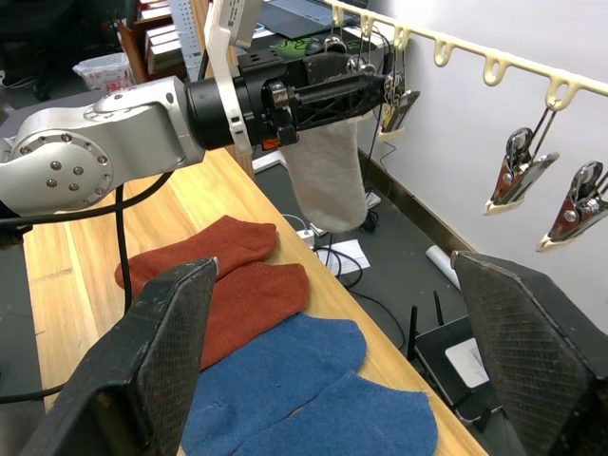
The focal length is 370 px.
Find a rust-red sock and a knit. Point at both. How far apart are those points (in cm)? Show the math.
Rust-red sock: at (258, 294), depth ~ 41.5 cm
Knit: at (252, 389), depth ~ 33.7 cm
Difference across the image ~ 7.2 cm
Depth difference = 41.5 - 33.7 = 7.8 cm
Straight-line distance = sqrt(difference across the image**2 + depth difference**2) = sqrt(7.2**2 + 7.8**2) = 10.6 cm
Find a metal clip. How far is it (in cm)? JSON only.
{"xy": [522, 168], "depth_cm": 22.6}
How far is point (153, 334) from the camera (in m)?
0.065
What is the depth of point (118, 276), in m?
0.435
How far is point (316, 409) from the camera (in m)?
0.325
